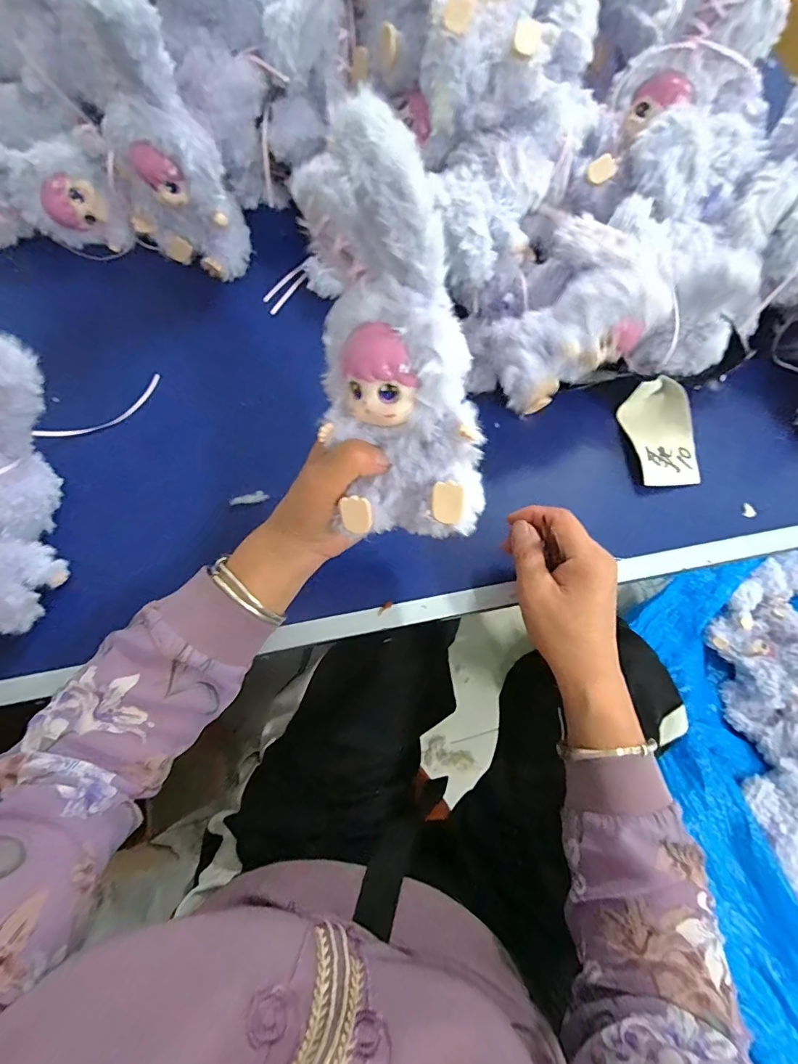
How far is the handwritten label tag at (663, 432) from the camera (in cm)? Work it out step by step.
Opposite edges: (648, 380), (664, 487)
Physical span ≈ 10.4 cm
Span in the image = √((664 - 648)² + (487 - 380)²) = 108 px
Focal length ≈ 460 px
Depth = focal length · physical span / span in the image = 460 · 10.4 / 108 = 44.3 cm
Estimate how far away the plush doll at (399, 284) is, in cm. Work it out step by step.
Opposite edges: (346, 95), (419, 536)
Physical span ≈ 27.0 cm
Span in the image = √((419 - 346)² + (536 - 95)²) = 447 px
Depth = focal length · physical span / span in the image = 460 · 27.0 / 447 = 27.8 cm
